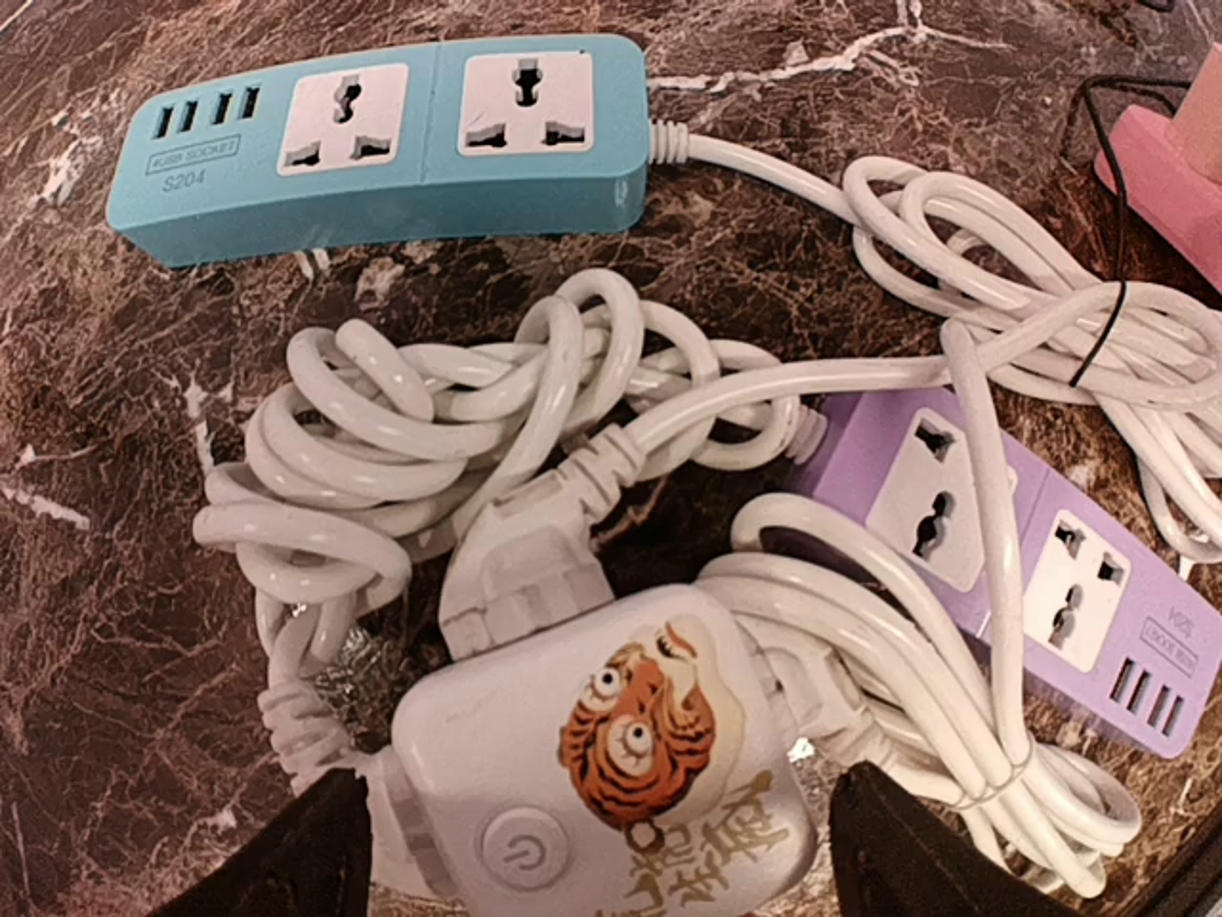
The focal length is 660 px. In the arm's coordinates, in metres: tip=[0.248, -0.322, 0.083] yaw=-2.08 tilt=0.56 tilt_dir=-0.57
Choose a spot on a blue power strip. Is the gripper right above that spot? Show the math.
Blue power strip: pixel (499, 134)
Where the gripper would land: (610, 808)
Error right in the picture ≈ -0.024 m
Error up in the picture ≈ 0.145 m
Picture right, in the arm's axes = (cos(yaw), sin(yaw)) = (cos(-2.08), sin(-2.08)) = (-0.487, -0.873)
Picture up, in the arm's axes = (-sin(yaw), cos(yaw)) = (0.873, -0.487)
Move = error right * picture right + error up * picture up = -0.024 * (-0.487, -0.873) + 0.145 * (0.873, -0.487) = (0.138, -0.050) m
Target = tip + move = (0.248, -0.322) + (0.138, -0.050) = (0.386, -0.372) m
Distance to move = sqrt(0.138^2 + (-0.050)^2) = 0.147 m
Lined up (within 0.02 m)? 0.147 >= 0.02, so no
